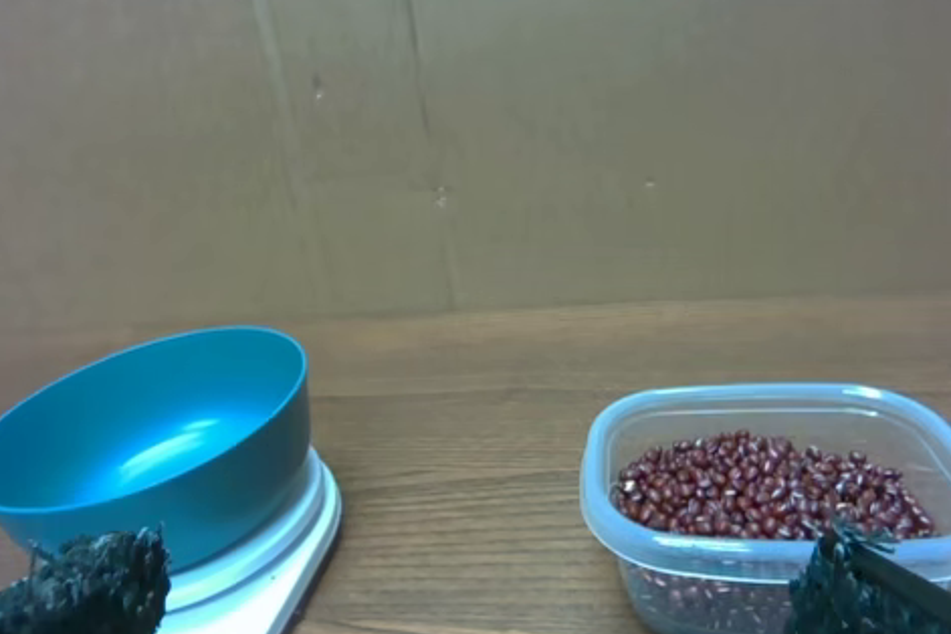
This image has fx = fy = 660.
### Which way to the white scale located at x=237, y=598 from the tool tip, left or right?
left

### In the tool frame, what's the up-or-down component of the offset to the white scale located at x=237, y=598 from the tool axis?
down by 18.0 cm

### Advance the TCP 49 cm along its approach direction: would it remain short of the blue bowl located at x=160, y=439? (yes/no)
no

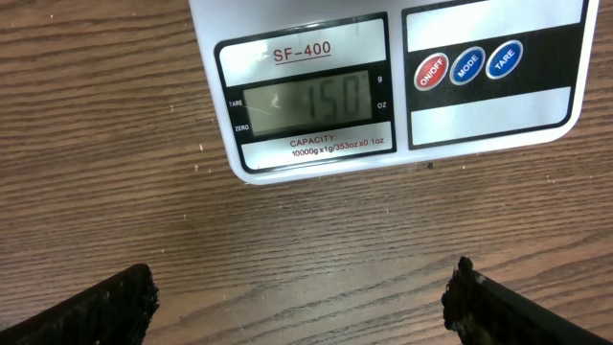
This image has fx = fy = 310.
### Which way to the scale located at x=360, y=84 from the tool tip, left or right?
right

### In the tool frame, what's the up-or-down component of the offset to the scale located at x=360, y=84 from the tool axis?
up by 4.9 cm

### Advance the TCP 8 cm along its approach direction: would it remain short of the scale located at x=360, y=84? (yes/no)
no

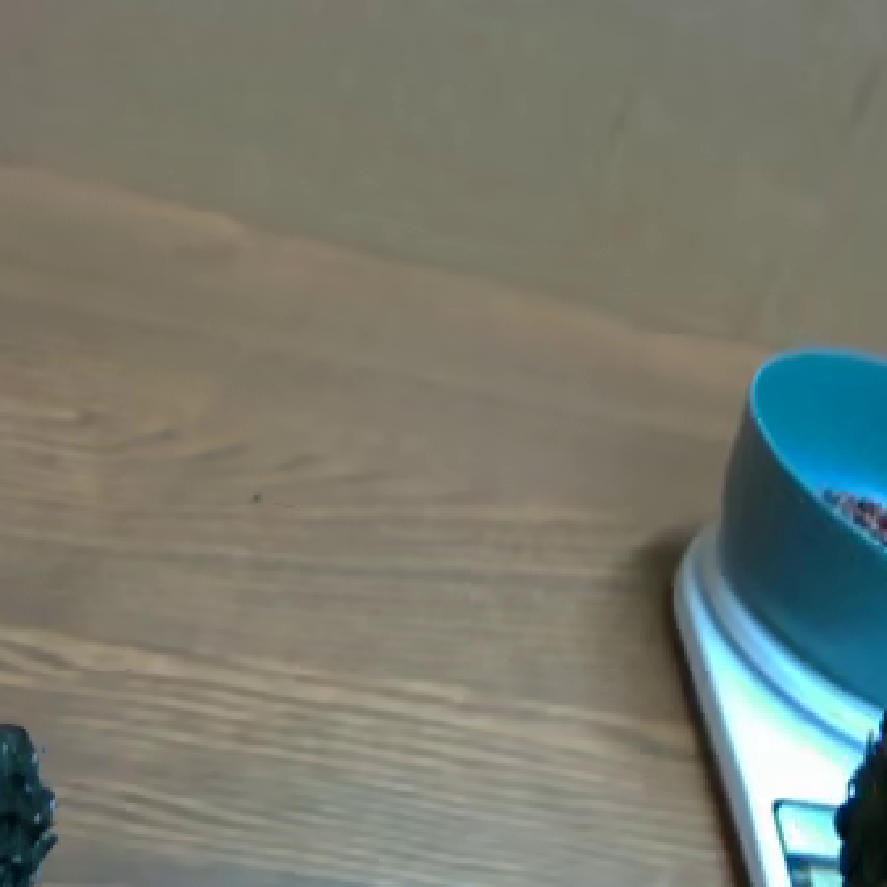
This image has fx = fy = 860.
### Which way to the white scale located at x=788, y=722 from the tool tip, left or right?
right

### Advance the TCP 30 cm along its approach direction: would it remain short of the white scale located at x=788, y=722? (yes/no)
no

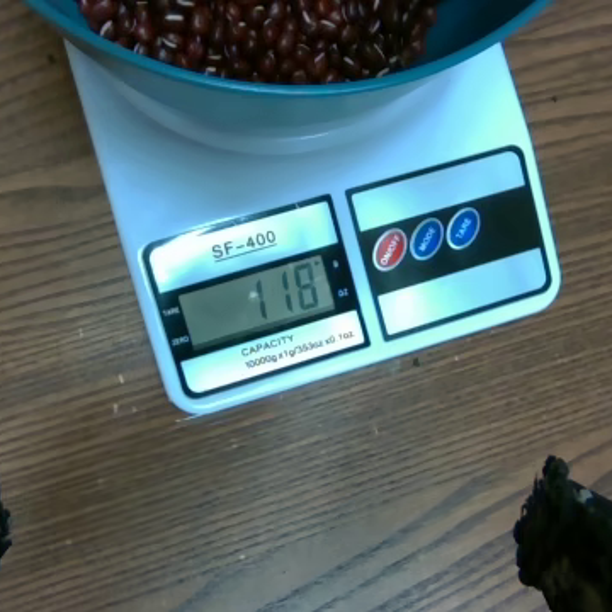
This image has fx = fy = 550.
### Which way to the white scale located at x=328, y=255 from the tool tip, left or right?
right

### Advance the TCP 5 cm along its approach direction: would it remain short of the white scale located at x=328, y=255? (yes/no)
yes

